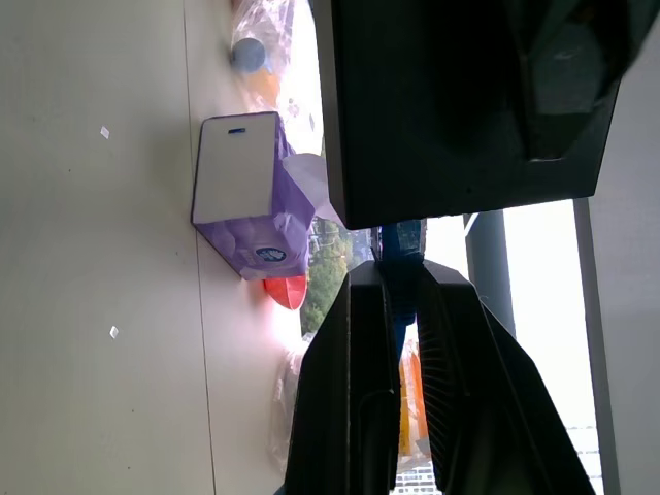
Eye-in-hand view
For this image, is the spot at <238, 76> less than 0.86 m away from the camera? Write 1 for yes and 0 for no.
Answer: 1
For this photo, is the spot at <264, 125> or the spot at <541, 415> closer to the camera?
Answer: spot at <541, 415>
Determine the distance from the spot at <238, 76> to the spot at <387, 480>. Give it in metres.
Answer: 0.423
Could you estimate how far the spot at <256, 30> is from the camera in metres?
Answer: 0.418
How far away from the viewer does the spot at <524, 158> sit in metres?
Answer: 0.071
